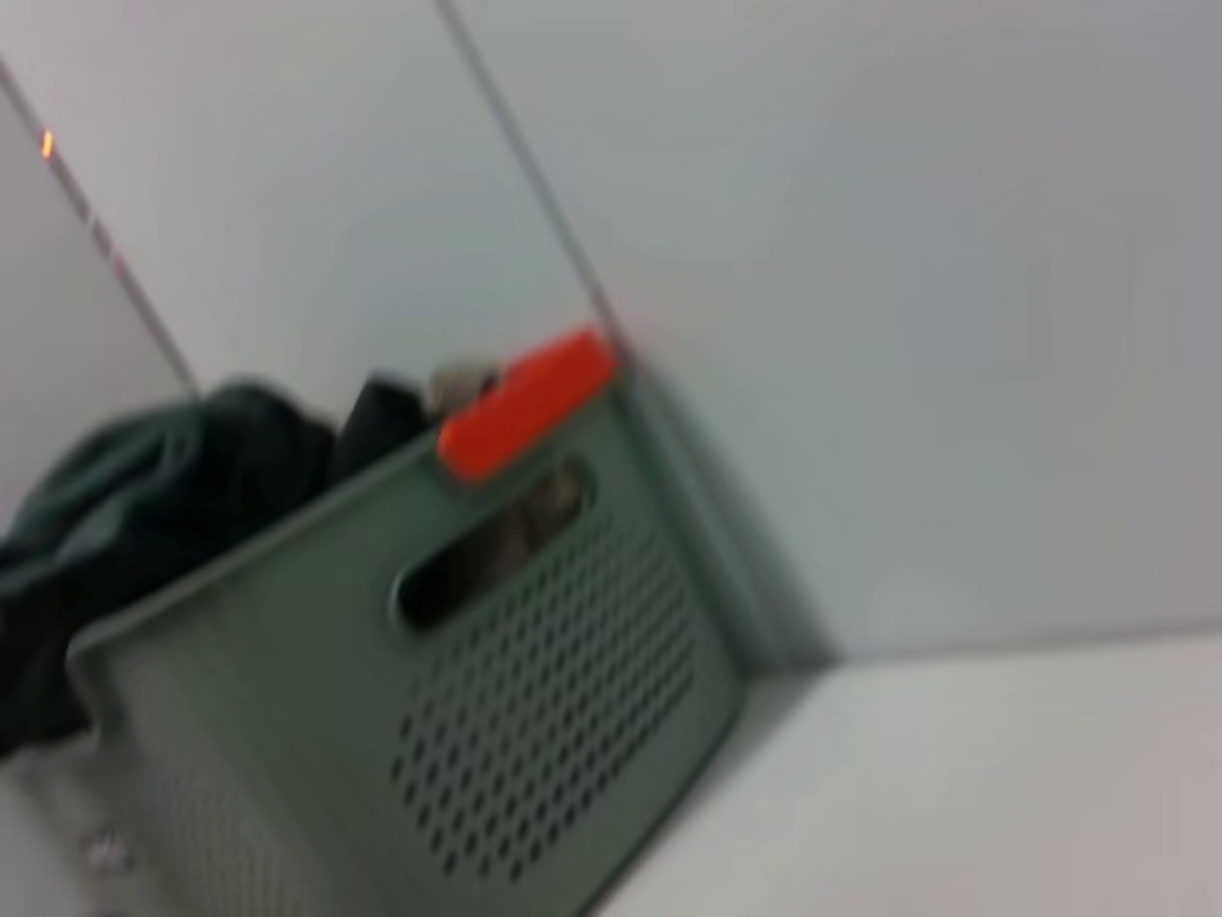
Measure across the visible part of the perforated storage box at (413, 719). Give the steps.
Actual size ≈ 27.9 cm
Endpoints: (137, 858), (709, 572)
Size in pixels = √((709 - 137)² + (858 - 572)²) = 640 px
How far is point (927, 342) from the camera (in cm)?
44.4
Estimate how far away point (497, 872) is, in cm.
45.8
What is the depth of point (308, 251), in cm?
64.7
